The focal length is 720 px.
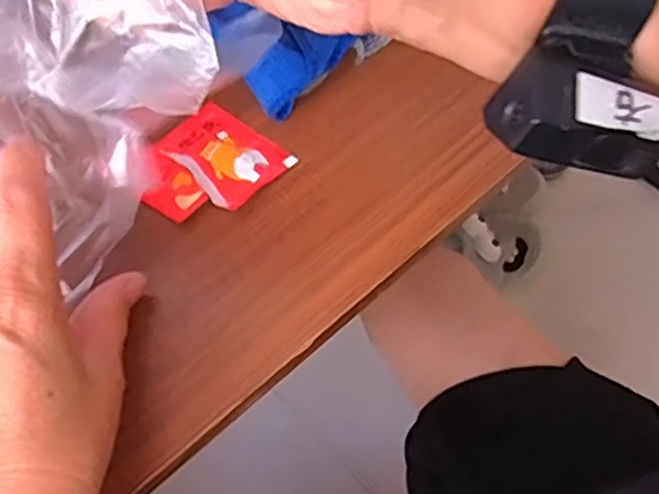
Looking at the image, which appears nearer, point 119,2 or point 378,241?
point 119,2

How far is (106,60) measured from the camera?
0.265m

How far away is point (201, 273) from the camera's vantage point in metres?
0.325

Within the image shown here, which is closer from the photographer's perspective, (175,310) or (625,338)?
(175,310)

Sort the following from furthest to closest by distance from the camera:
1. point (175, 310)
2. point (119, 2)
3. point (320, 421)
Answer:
point (320, 421) > point (175, 310) > point (119, 2)

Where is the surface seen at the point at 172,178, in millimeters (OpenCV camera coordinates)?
(-76, -34, 353)

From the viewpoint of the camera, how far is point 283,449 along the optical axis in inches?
38.59

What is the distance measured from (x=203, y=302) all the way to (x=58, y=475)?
105 millimetres

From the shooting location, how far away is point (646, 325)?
97.1cm

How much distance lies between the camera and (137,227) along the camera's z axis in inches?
13.39

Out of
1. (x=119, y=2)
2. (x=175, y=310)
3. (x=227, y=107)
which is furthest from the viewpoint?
(x=227, y=107)

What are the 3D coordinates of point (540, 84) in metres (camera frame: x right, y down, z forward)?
(0.070, -0.054, 0.237)

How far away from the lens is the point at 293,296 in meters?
0.318

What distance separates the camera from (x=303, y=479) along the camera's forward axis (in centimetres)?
96.8

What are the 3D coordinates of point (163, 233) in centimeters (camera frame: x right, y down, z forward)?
(-7.8, -0.6, 33.8)

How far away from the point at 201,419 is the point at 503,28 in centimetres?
19.0

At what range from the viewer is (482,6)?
253mm

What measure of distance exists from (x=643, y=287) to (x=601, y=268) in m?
0.059

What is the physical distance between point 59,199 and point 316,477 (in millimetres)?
733

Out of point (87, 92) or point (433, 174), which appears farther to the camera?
point (433, 174)

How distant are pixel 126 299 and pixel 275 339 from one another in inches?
2.54

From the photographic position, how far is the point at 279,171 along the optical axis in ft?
1.161

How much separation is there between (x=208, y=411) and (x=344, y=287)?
78 millimetres
